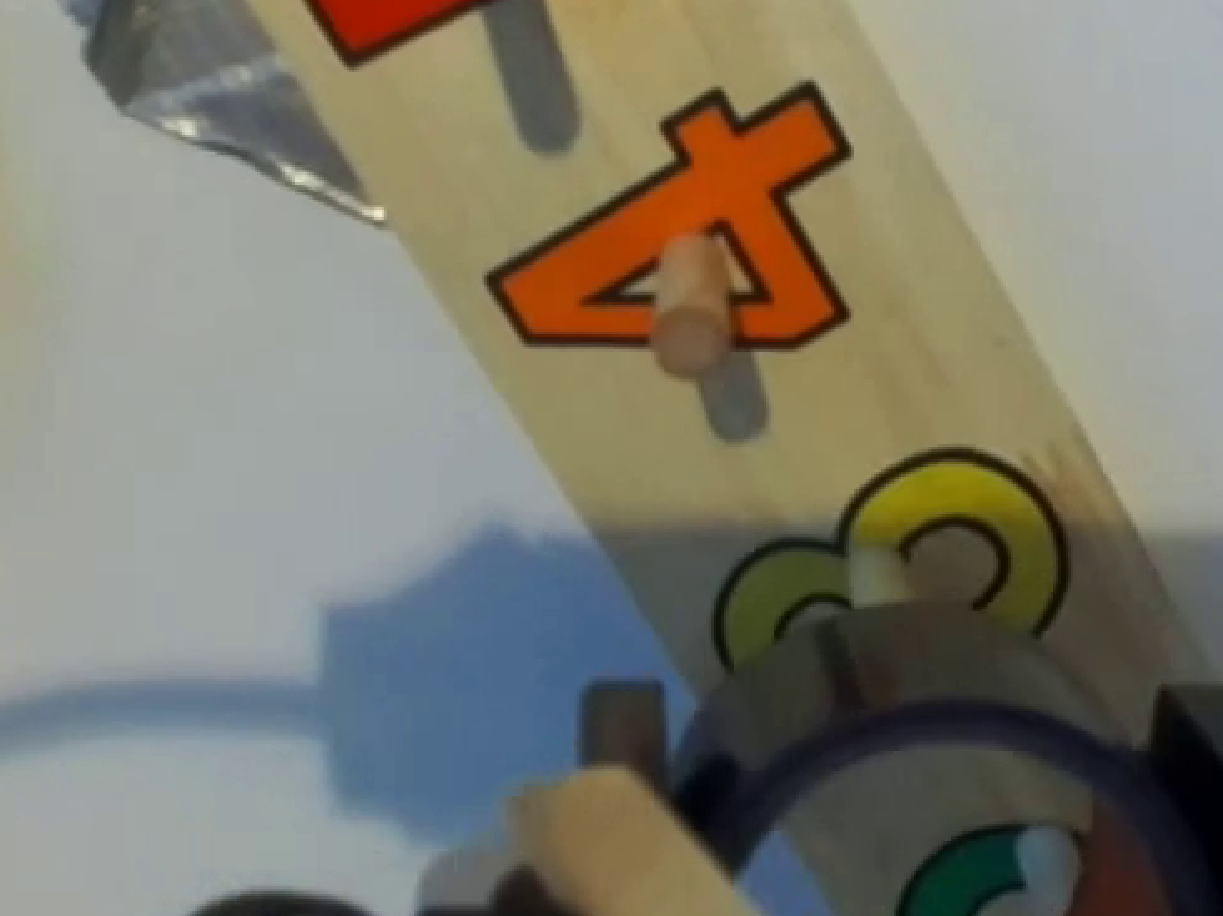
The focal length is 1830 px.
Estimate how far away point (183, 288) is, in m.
0.216
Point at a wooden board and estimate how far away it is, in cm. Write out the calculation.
Location: (602, 98)
Edges: (488, 373), (903, 110)
Size in pixels = √((903 − 488)² + (373 − 110)²) = 491 px
Physical size ≈ 5.3 cm
Distance = focal length × physical size / size in pixels = 1830 × 5.3 / 491 = 19.8 cm
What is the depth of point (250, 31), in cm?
20.4
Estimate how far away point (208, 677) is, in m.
0.234
